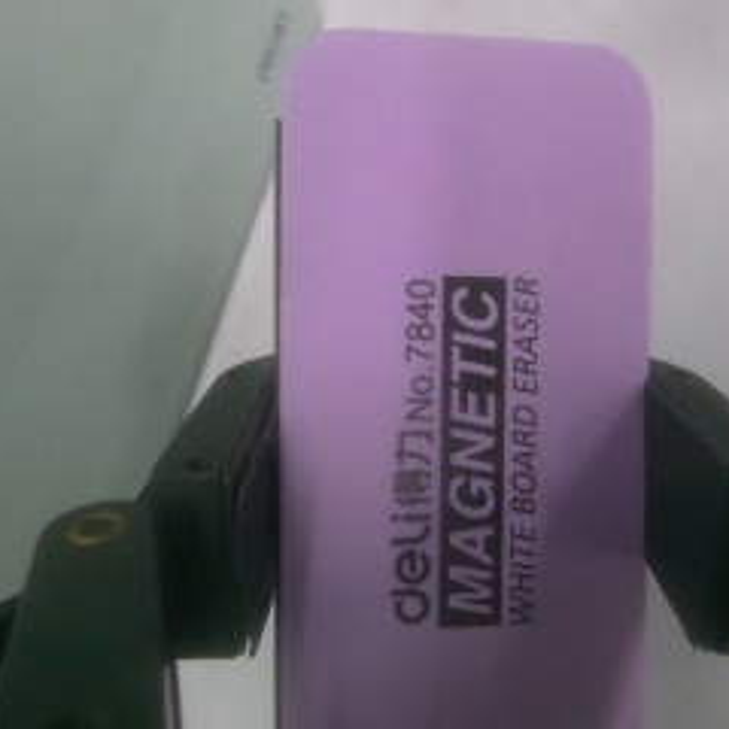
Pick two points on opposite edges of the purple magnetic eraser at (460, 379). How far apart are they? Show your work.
Actual size ~ 4.6 cm
Opposite edges: (280, 379), (642, 379)
Apparent size = 642 - 280 = 362 px
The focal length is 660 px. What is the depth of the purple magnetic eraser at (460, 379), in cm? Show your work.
Distance = focal length * actual size / apparent size = 660 * 4.6 / 362 = 8.4 cm
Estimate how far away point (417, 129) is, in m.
0.081
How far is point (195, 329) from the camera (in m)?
0.157
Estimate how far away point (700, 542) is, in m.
0.072
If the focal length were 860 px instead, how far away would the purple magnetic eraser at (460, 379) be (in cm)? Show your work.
Distance = focal length * actual size / apparent size = 860 * 4.6 / 362 = 10.9 cm
